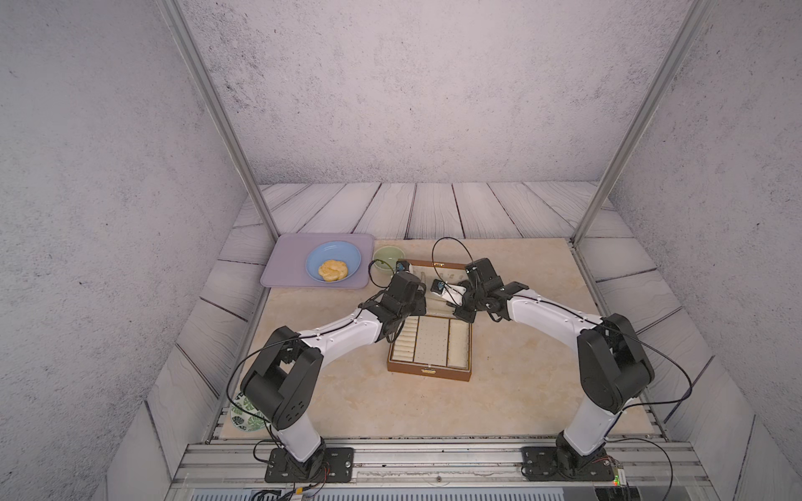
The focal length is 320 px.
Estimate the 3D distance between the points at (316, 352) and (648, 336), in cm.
93.5
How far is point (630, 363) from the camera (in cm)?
49.9
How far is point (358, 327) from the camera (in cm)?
59.0
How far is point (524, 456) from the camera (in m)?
0.752
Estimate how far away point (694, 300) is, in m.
0.759
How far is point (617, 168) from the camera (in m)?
1.001
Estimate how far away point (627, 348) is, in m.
0.492
